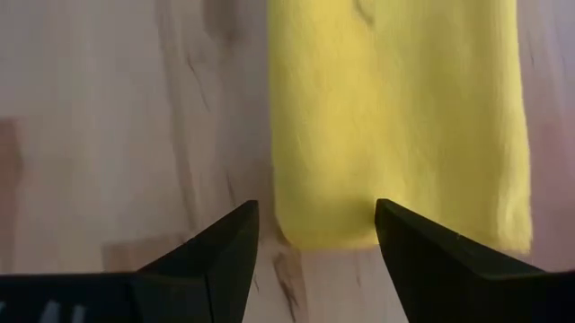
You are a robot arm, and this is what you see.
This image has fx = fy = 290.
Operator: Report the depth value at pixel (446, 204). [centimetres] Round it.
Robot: 12cm
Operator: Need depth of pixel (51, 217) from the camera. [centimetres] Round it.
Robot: 13cm
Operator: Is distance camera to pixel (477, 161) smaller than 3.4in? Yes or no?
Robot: no
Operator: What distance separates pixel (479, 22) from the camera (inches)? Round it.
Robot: 5in
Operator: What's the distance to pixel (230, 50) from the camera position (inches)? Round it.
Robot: 5in
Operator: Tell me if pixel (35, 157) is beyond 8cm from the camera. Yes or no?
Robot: yes
